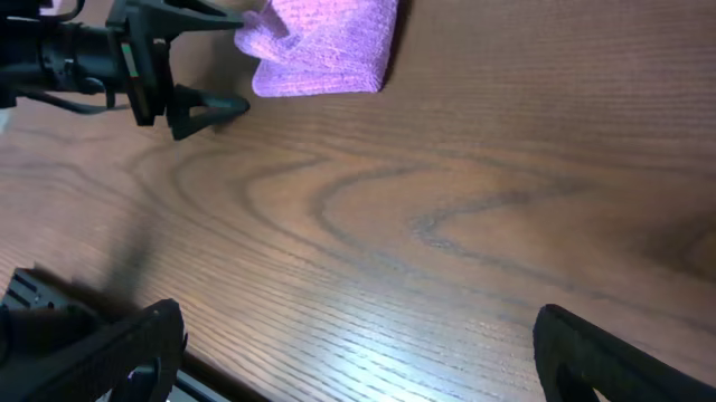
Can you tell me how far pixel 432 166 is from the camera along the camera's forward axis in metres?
0.270

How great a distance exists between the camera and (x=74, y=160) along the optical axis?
535 mm

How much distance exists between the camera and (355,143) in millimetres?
307

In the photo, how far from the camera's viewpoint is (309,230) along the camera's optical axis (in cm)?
30.5

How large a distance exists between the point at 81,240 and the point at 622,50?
0.595 meters

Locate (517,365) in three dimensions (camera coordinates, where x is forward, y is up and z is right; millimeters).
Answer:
(211, -98, 95)

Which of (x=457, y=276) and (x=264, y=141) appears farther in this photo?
(x=264, y=141)

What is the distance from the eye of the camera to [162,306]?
88mm

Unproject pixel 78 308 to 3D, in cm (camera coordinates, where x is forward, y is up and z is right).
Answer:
(38.0, -11.6, -29.2)

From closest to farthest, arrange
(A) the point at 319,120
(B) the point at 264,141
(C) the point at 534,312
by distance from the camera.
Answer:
(C) the point at 534,312, (A) the point at 319,120, (B) the point at 264,141

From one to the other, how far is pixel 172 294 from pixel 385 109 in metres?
0.274

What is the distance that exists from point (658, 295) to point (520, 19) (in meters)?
0.205

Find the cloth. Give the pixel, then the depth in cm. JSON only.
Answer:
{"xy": [330, 45], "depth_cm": 30.9}

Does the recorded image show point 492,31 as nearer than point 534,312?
No

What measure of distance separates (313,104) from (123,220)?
11.10 inches

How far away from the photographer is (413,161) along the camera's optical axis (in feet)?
0.912

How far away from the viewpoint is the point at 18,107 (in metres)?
0.700

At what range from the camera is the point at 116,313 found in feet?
1.287
